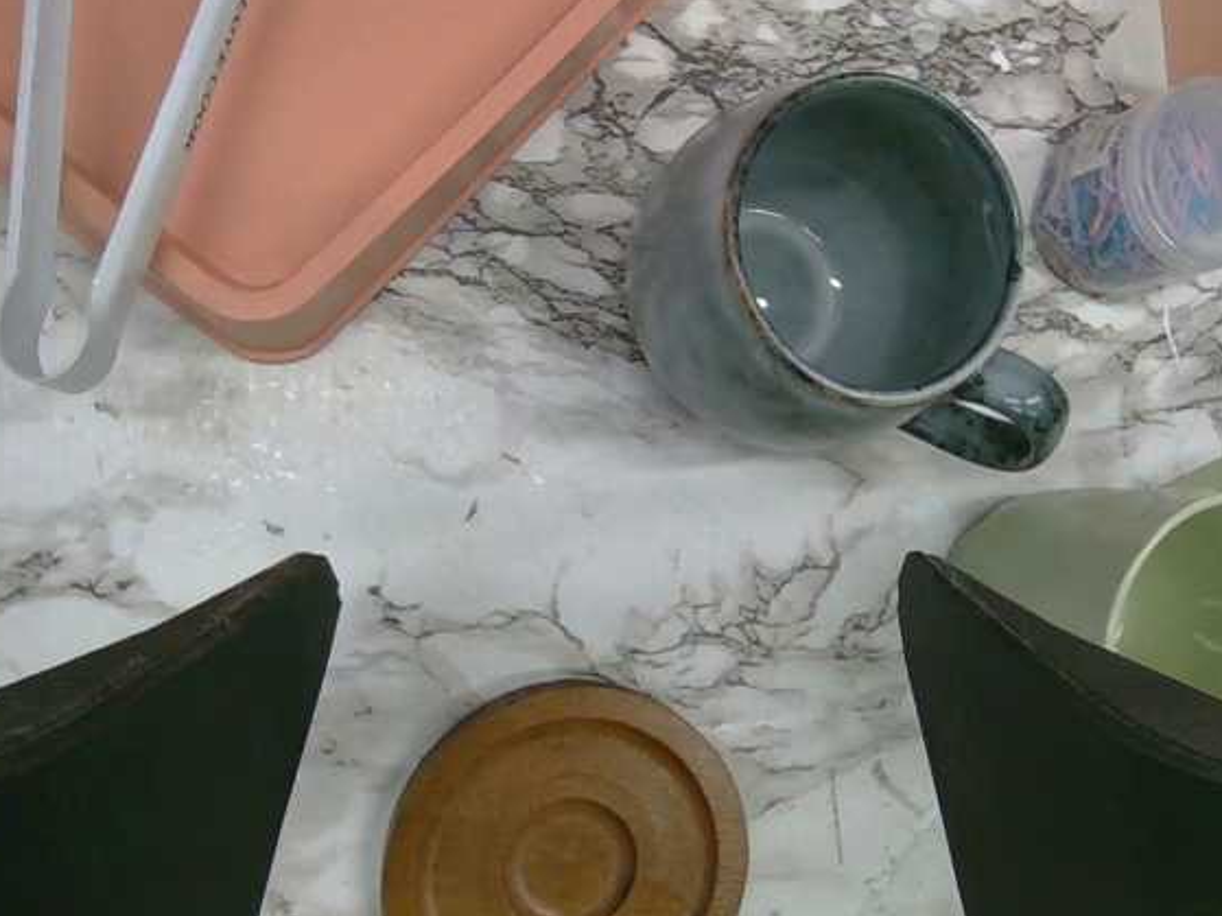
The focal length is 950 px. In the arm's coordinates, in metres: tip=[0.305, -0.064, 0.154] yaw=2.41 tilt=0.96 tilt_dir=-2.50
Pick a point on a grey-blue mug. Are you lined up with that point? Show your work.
Grey-blue mug: at (823, 263)
Spot straight below the gripper: (507, 546)
Gap right in the image: about 0.098 m
Gap up in the image: about 0.090 m
Image right, in the arm's axes = (cos(yaw), sin(yaw)) = (cos(2.41), sin(2.41)) = (-0.744, 0.668)
Image up, in the arm's axes = (-sin(yaw), cos(yaw)) = (-0.668, -0.744)
Move = gap right * image right + gap up * image up = 0.098 * (-0.744, 0.668) + 0.090 * (-0.668, -0.744) = (-0.133, -0.001) m
Target = tip + move = (0.305, -0.064) + (-0.133, -0.001) = (0.172, -0.065) m
Length of the move = sqrt((-0.133)^2 + (-0.001)^2) = 0.133 m
Lined up (within 0.02 m)? 0.133 >= 0.02, so no
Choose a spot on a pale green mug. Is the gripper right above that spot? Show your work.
Pale green mug: at (1188, 573)
Spot straight below the gripper: (507, 546)
Gap right in the image: about 0.215 m
Gap up in the image: about -0.010 m
Image right, in the arm's axes = (cos(yaw), sin(yaw)) = (cos(2.41), sin(2.41)) = (-0.744, 0.668)
Image up, in the arm's axes = (-sin(yaw), cos(yaw)) = (-0.668, -0.744)
Move = gap right * image right + gap up * image up = 0.215 * (-0.744, 0.668) + (-0.010) * (-0.668, -0.744) = (-0.153, 0.151) m
Target = tip + move = (0.305, -0.064) + (-0.153, 0.151) = (0.152, 0.087) m
Length of the move = sqrt((-0.153)^2 + 0.151^2) = 0.215 m
Lined up (within 0.02 m)? 0.215 >= 0.02, so no
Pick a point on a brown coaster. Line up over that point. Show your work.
Brown coaster: at (571, 825)
Spot straight below the gripper: (507, 546)
Gap right in the image: about 0.020 m
Gap up in the image: about -0.083 m
Image right, in the arm's axes = (cos(yaw), sin(yaw)) = (cos(2.41), sin(2.41)) = (-0.744, 0.668)
Image up, in the arm's axes = (-sin(yaw), cos(yaw)) = (-0.668, -0.744)
Move = gap right * image right + gap up * image up = 0.020 * (-0.744, 0.668) + (-0.083) * (-0.668, -0.744) = (0.041, 0.075) m
Target = tip + move = (0.305, -0.064) + (0.041, 0.075) = (0.346, 0.011) m
Length of the move = sqrt(0.041^2 + 0.075^2) = 0.085 m
Lined up already (within 0.02 m)? 0.085 >= 0.02, so no
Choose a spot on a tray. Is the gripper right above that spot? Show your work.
Tray: at (423, 29)
Spot straight below the gripper: (507, 546)
Gap right in the image: about -0.027 m
Gap up in the image: about 0.145 m
Image right, in the arm's axes = (cos(yaw), sin(yaw)) = (cos(2.41), sin(2.41)) = (-0.744, 0.668)
Image up, in the arm's axes = (-sin(yaw), cos(yaw)) = (-0.668, -0.744)
Move = gap right * image right + gap up * image up = -0.027 * (-0.744, 0.668) + 0.145 * (-0.668, -0.744) = (-0.077, -0.126) m
Target = tip + move = (0.305, -0.064) + (-0.077, -0.126) = (0.228, -0.190) m
Length of the move = sqrt((-0.077)^2 + (-0.126)^2) = 0.148 m
Lined up (within 0.02 m)? 0.148 >= 0.02, so no
